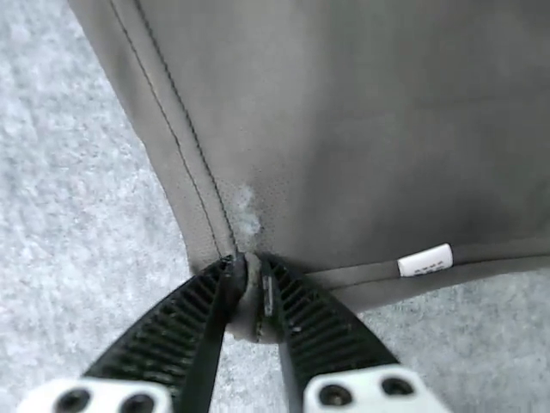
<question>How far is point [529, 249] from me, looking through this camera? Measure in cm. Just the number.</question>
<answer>13.4</answer>
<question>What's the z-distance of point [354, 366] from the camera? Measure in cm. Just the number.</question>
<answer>8.1</answer>
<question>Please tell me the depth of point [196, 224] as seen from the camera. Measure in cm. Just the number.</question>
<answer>13.4</answer>
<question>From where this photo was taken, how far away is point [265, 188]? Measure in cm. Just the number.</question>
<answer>13.0</answer>
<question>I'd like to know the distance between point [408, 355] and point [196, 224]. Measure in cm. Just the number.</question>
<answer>10.1</answer>
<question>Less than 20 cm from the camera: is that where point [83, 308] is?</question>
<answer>Yes</answer>
